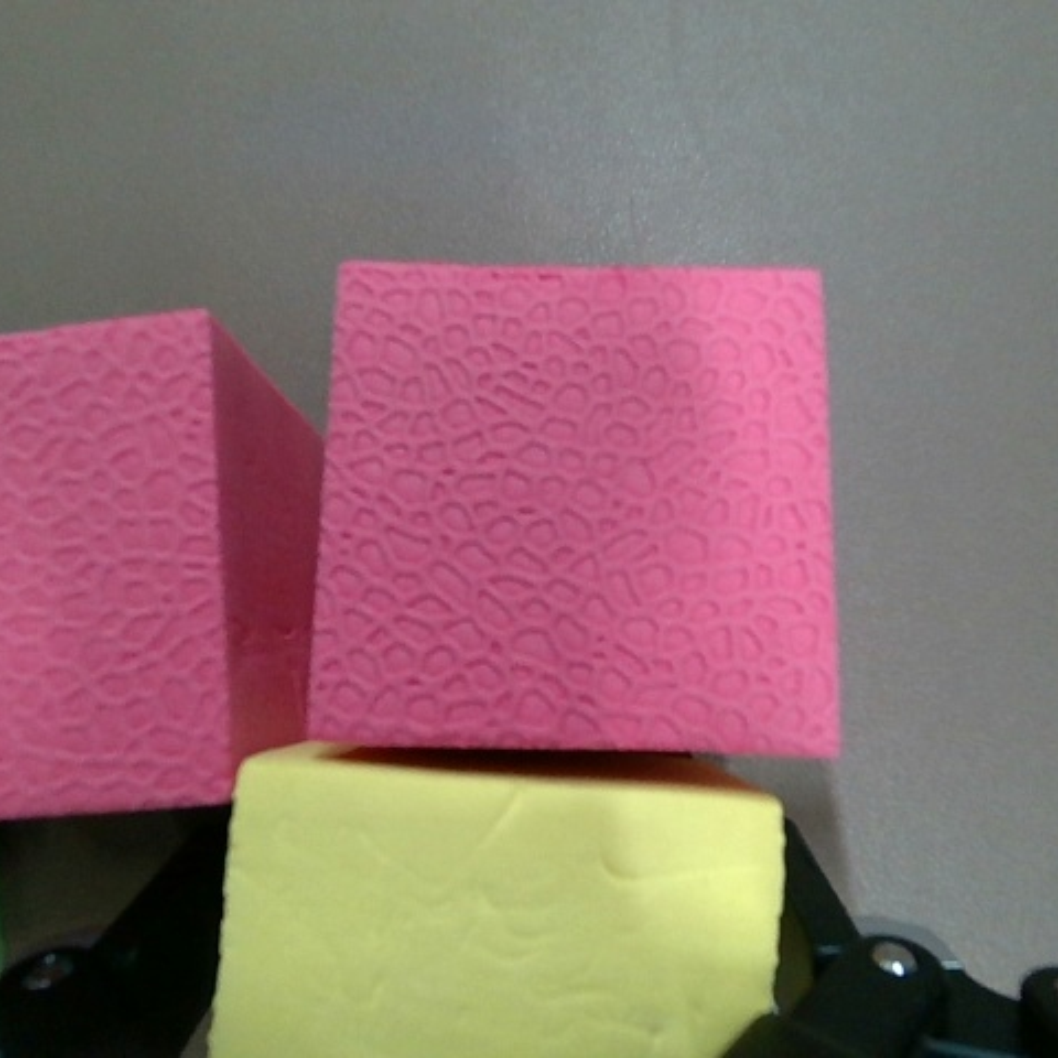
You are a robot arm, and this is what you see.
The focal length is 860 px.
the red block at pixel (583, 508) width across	6.0 centimeters.
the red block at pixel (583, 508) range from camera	10.0 centimeters.
